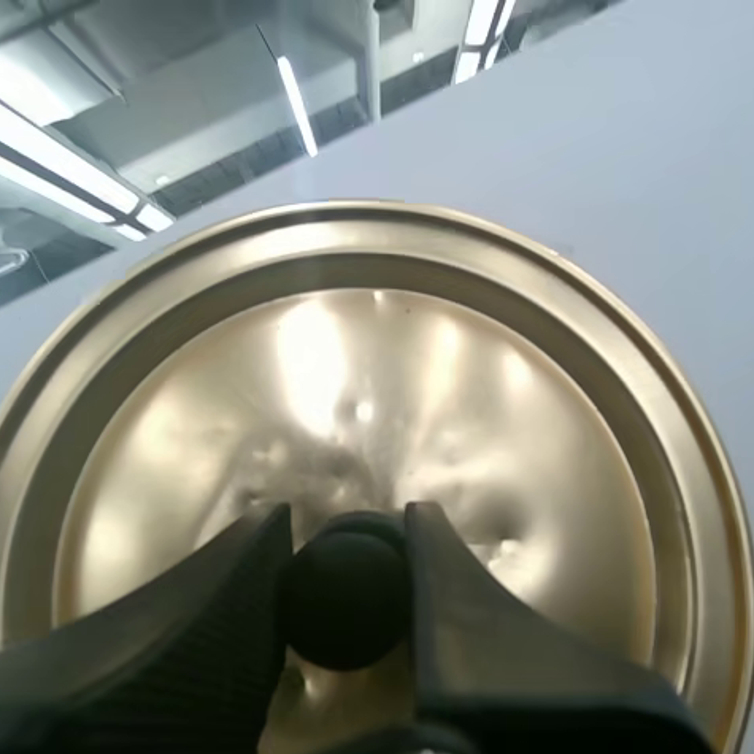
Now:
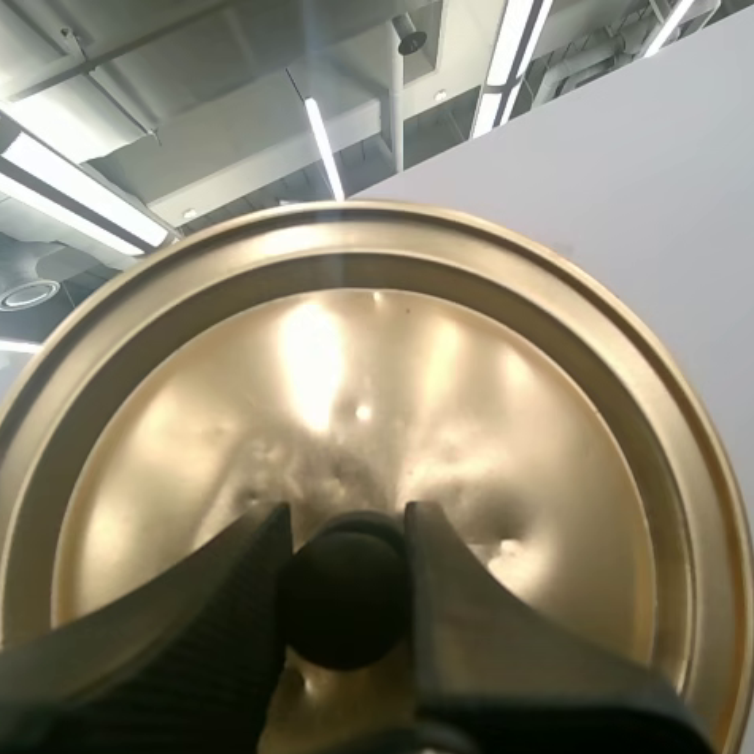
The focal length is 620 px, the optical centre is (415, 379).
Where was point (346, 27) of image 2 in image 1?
out of view
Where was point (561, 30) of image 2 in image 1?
out of view
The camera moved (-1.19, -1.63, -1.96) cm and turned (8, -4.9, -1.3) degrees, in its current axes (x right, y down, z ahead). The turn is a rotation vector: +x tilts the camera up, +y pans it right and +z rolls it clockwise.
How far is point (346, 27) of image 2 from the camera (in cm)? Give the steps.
Match in image 1: out of view, so can't triangulate
Depth: about 207.9 cm
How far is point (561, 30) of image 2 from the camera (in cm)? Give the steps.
Match in image 1: out of view, so can't triangulate
Depth: about 241.2 cm
